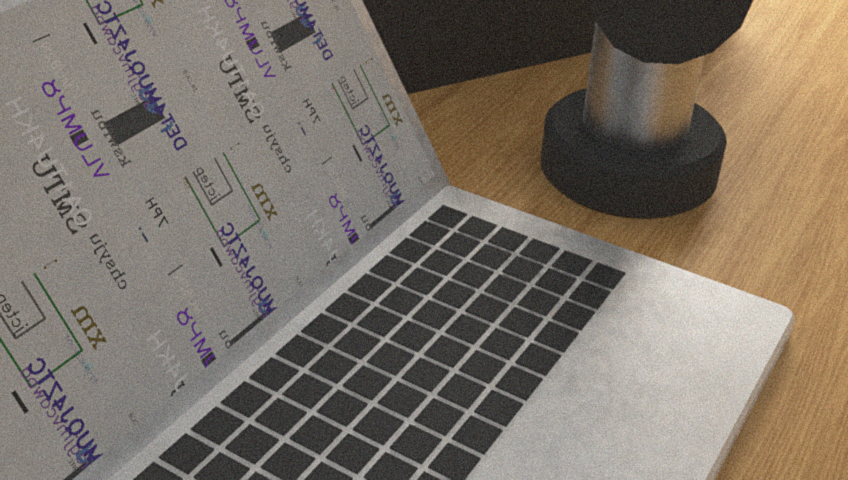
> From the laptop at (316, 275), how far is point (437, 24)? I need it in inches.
I'd say 9.8in.
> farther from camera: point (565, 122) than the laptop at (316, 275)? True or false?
true
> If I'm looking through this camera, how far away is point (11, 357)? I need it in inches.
Point (11, 357) sits about 15.4in away.
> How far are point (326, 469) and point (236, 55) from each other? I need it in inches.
I get 8.0in.
